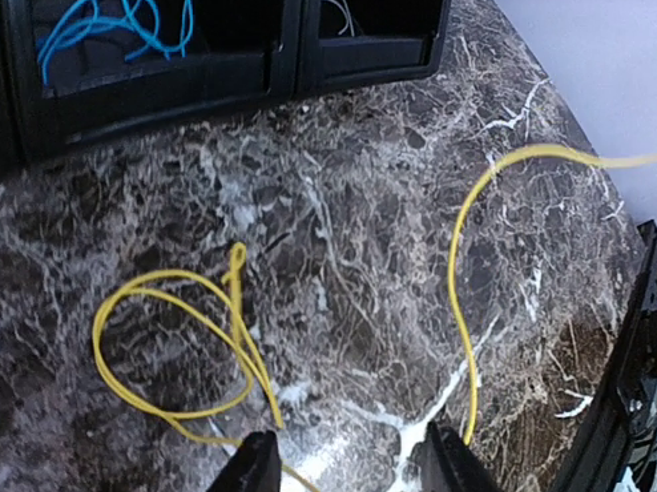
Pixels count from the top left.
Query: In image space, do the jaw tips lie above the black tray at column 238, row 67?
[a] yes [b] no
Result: [b]
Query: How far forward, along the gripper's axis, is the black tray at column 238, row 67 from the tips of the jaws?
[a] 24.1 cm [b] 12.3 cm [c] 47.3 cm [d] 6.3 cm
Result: [b]
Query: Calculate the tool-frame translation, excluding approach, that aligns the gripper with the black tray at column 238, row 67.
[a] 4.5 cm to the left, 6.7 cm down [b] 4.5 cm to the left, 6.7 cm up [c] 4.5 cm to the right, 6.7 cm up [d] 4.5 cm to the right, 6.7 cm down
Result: [b]
